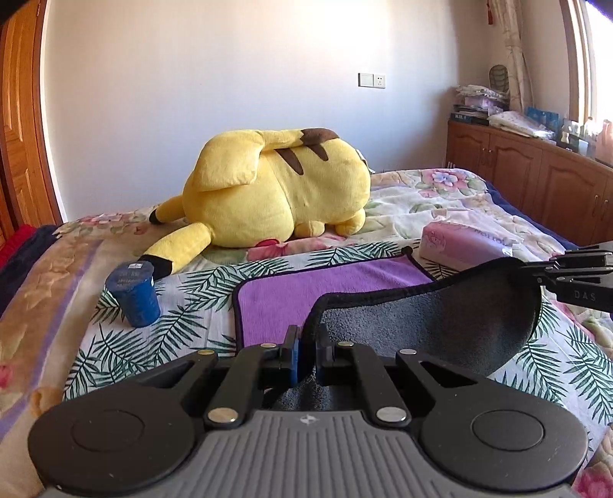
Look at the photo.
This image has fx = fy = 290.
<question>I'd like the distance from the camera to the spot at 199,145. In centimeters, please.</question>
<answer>125.9</answer>
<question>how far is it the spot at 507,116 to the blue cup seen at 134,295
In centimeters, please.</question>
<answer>172.3</answer>
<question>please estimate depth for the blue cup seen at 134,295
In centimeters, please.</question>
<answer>27.8</answer>
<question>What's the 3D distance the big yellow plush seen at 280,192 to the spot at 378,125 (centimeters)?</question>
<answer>122.2</answer>
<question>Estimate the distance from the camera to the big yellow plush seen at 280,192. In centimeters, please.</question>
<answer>49.5</answer>
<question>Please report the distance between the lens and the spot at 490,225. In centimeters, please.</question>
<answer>39.0</answer>
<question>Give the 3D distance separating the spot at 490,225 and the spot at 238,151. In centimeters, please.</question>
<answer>43.4</answer>
